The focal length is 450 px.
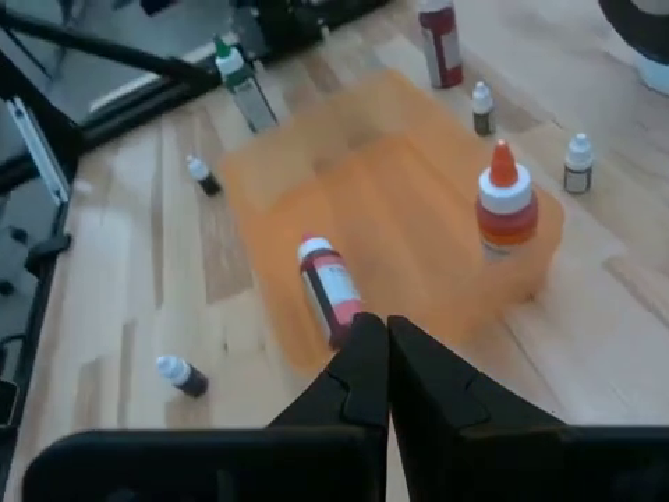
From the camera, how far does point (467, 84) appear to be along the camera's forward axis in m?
0.48

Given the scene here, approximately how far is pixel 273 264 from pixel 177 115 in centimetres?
38.2

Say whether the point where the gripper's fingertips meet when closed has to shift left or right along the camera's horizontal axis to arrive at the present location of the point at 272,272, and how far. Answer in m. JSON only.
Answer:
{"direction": "left", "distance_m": 0.067}

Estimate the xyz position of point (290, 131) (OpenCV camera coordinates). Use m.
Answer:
(-0.041, -0.112, 0.426)

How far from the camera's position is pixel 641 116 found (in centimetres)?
36.9

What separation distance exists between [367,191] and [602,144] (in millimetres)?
201

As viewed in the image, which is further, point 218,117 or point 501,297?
point 218,117

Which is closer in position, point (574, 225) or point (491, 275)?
point (491, 275)

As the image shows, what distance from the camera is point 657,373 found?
0.824 ft

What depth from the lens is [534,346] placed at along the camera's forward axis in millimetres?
284

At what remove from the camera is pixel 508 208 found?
24.4cm

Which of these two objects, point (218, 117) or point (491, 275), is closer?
point (491, 275)

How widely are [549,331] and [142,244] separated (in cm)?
41.0

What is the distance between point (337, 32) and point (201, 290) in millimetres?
445

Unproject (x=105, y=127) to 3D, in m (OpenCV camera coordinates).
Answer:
(-0.347, -0.187, 0.687)

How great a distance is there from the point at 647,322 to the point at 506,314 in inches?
3.21

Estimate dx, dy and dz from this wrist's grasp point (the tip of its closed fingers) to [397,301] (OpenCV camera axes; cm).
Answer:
(3.5, 1.9, 23.0)

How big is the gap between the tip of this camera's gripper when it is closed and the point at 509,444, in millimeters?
64

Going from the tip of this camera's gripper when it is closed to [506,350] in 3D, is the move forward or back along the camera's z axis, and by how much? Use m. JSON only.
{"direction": "forward", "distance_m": 0.180}

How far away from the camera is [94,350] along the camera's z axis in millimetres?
417

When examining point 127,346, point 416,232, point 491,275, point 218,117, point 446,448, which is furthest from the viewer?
point 218,117

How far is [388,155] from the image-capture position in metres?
0.45

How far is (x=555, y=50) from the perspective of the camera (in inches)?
18.11

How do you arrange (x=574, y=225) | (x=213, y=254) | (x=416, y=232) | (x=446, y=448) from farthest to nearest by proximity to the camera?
(x=213, y=254) > (x=416, y=232) > (x=574, y=225) > (x=446, y=448)

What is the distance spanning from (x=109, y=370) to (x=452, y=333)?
0.30 m

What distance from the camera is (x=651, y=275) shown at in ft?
0.94

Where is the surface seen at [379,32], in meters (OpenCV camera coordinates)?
(0.062, -0.297, 0.614)
